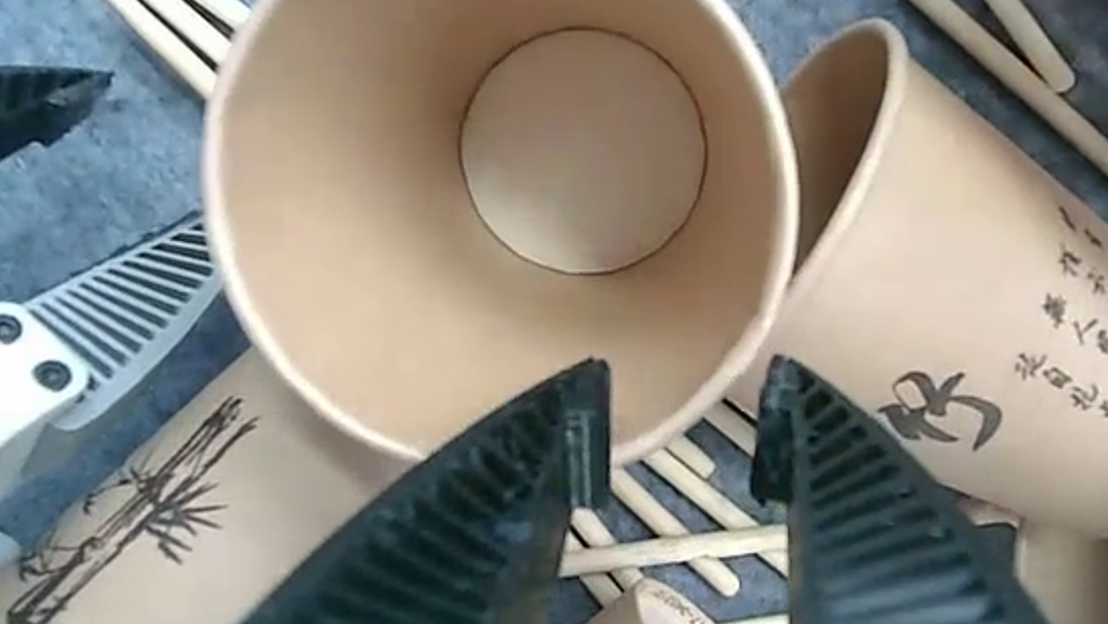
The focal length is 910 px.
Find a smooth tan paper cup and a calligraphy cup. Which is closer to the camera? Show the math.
Smooth tan paper cup: pixel (497, 161), depth ≈ 19.9 cm
Calligraphy cup: pixel (965, 298), depth ≈ 13.8 cm
Comparison: 13.8 < 19.9
Closer: calligraphy cup
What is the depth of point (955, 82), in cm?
20.1
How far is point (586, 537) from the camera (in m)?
0.21
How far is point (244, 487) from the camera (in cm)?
15.3
